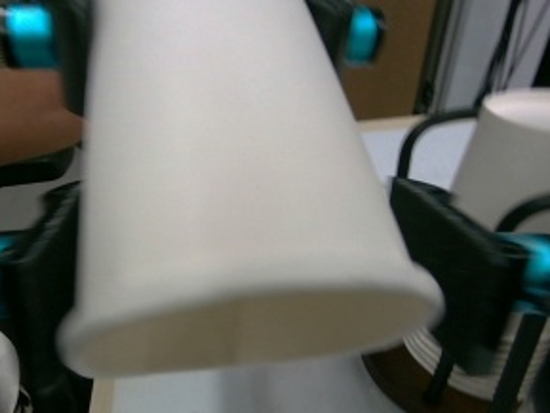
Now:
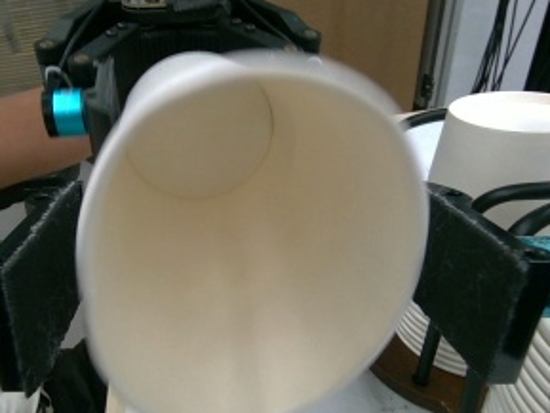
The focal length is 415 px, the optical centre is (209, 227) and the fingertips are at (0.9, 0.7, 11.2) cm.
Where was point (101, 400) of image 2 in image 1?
[85, 397]
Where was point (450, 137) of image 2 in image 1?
[487, 136]
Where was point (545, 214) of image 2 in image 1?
out of view
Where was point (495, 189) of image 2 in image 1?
[539, 194]
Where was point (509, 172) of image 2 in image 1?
[549, 175]
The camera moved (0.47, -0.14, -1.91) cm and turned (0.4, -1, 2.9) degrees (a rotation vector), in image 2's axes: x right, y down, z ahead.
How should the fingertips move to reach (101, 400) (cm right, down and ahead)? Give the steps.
In image 1: (85, 397)
Lens distortion: small
With the camera's turn undone = (85, 397) rotated by (-0.4, 1, -2.9) degrees = (101, 405)
Shift in y = 405 - 400 = 5 px, too small to triangulate
Depth by eye ≈ 30.7 cm
Right of the camera = (x - centre x) * depth / focal length = (101 - 209) * 30.7 / 415 = -8.0 cm
Down from the camera = (y - centre y) * depth / focal length = (400 - 227) * 30.7 / 415 = 12.8 cm
From the fingertips = (right, down, depth) - fingertips = (-8.0, 12.8, 30.7) - (0.9, 0.7, 11.2) = (-8.9, 12.1, 19.5) cm
Between the fingers? no
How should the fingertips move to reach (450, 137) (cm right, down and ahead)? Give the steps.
In image 1: (487, 136)
Lens distortion: small
With the camera's turn undone = (487, 136) rotated by (-0.4, 1, -2.9) degrees = (492, 124)
Shift in x = 492 - 450 = 42 px
Pixels from centre = 492 - 209 = 283 px
Depth = (focal length * move right - pixels from centre * move ahead) / shift = (415 * 0.47 - 283 * (-1.91)) / 42 = (195.05 - (-540.53)) / 42 = 735.58 / 42 = 17.5 cm
Right of the camera = (x - centre x) * depth / focal length = (450 - 209) * 17.5 / 415 = 10.2 cm
Down from the camera = (y - centre y) * depth / focal length = (137 - 227) * 17.5 / 415 = -3.8 cm
From the fingertips = (right, down, depth) - fingertips = (10.2, -3.8, 17.5) - (0.9, 0.7, 11.2) = (9.3, -4.5, 6.3) cm
Between the fingers? no
